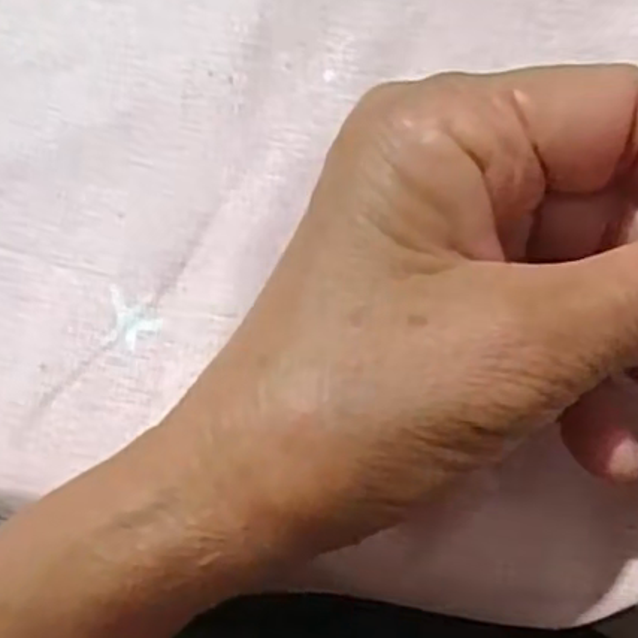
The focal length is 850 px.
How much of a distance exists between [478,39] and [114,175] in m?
0.101

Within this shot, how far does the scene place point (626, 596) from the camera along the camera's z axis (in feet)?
0.601

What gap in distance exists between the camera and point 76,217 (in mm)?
226

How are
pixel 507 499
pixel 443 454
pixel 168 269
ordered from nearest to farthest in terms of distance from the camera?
pixel 443 454 < pixel 507 499 < pixel 168 269

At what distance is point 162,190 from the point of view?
225 mm

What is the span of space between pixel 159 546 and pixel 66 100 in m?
0.136

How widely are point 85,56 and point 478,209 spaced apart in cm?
13.6

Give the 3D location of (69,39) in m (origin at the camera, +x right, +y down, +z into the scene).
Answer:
(-0.067, -0.075, 0.241)

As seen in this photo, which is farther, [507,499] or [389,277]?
[507,499]

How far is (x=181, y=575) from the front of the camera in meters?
0.152

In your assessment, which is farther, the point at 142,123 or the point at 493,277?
the point at 142,123

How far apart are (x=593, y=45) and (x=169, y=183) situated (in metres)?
0.114

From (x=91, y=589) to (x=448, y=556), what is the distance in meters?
0.084

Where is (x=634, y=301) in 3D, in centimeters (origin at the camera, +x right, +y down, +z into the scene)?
(5.5, -0.3, 14.5)

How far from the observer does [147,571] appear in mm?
151

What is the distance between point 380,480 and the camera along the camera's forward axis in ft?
0.457

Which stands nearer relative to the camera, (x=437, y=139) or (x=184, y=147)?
(x=437, y=139)

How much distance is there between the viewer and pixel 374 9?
0.227 m

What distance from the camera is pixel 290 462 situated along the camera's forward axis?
0.139 metres

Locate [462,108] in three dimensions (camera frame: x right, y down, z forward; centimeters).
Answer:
(2.6, -3.7, 15.3)

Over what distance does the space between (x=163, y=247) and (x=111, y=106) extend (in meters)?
0.042

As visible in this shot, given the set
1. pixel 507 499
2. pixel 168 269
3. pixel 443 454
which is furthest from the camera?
pixel 168 269

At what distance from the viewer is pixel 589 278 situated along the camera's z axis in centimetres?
14.5
